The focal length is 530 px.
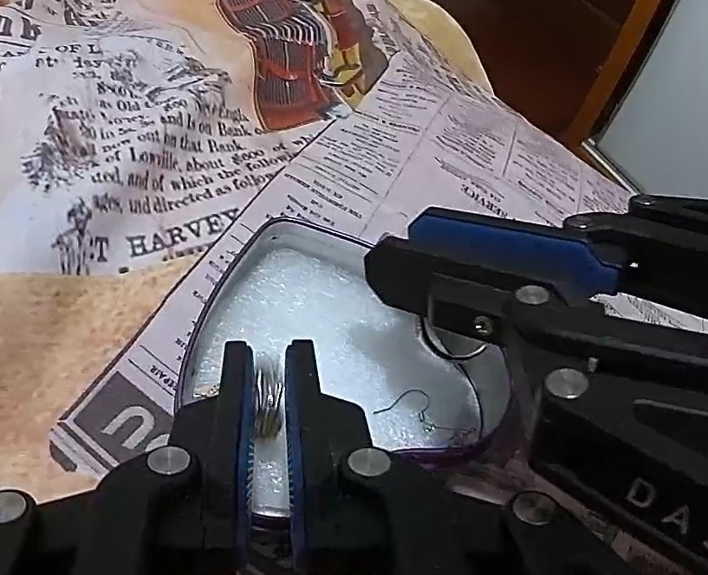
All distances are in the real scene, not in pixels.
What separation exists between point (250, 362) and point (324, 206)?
12.1 cm

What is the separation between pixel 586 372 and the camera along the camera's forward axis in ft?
0.275

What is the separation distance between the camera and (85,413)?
0.509 feet

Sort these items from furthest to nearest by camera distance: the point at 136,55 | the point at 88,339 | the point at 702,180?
the point at 702,180 → the point at 136,55 → the point at 88,339

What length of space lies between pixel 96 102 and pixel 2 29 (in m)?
0.092

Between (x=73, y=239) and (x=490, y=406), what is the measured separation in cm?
15.3

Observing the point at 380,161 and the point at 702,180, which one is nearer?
the point at 380,161

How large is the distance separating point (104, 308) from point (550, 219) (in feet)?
0.671

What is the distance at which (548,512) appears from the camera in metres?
0.072

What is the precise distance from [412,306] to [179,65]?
0.210 meters

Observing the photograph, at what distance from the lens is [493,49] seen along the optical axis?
1622mm

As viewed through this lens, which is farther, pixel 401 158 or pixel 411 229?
pixel 401 158

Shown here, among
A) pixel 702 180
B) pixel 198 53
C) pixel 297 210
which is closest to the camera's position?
pixel 297 210

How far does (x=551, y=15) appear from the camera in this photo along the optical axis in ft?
5.525

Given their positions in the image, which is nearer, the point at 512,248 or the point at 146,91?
the point at 512,248

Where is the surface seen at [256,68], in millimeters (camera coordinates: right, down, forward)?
(-52, -120, 273)

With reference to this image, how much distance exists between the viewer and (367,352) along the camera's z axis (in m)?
0.166

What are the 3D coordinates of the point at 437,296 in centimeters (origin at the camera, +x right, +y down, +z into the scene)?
(1.9, 0.2, 11.8)

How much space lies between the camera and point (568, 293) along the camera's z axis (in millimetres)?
106

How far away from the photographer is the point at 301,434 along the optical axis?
0.295 feet

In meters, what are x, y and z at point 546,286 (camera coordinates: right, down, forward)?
(0.041, 0.001, 0.109)

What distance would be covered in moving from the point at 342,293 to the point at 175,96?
5.28 inches

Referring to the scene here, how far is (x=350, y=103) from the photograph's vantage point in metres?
0.287
